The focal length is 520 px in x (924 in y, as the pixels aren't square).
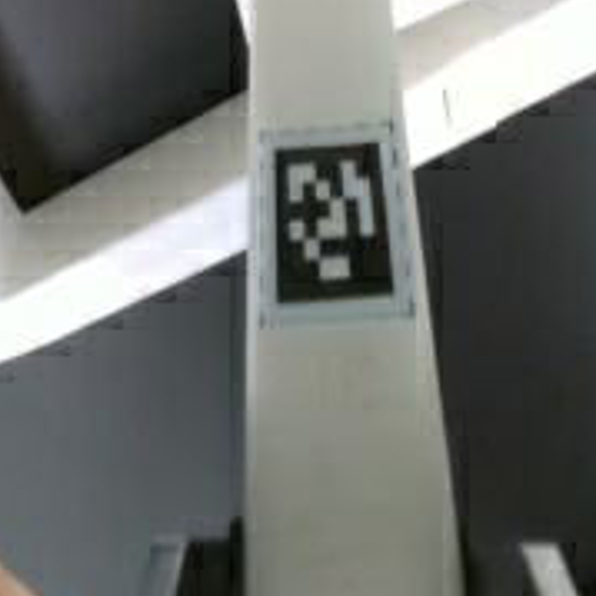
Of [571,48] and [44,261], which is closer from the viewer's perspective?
[571,48]

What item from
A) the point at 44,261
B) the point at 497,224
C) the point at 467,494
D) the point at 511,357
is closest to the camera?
the point at 44,261

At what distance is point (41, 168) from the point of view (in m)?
0.236

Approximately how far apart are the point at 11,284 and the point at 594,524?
38.7cm

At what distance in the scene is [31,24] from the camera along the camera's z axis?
0.204m

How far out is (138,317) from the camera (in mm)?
282

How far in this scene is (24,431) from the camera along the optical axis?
33.0 cm

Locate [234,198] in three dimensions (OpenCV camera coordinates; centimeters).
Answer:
(-2.4, -2.1, 20.1)

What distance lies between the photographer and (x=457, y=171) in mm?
236

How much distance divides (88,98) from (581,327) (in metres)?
0.255

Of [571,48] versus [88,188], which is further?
[88,188]

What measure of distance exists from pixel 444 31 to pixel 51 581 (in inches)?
15.37

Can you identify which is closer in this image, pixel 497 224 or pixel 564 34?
pixel 564 34

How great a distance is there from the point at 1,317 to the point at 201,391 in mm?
110

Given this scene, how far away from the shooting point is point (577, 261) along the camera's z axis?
26.2cm

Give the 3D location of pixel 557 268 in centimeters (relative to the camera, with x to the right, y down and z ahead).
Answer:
(13.2, -0.9, 26.3)

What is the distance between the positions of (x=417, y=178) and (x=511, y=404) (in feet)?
0.416

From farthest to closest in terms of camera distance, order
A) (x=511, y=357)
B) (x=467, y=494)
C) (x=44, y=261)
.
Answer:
(x=467, y=494)
(x=511, y=357)
(x=44, y=261)

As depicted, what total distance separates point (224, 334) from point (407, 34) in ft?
0.478

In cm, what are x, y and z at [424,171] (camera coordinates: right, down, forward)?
(5.7, -3.2, 23.7)

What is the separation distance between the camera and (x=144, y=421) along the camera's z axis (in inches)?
12.78

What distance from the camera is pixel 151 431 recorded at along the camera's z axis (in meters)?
0.330

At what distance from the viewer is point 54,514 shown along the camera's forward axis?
37.6cm
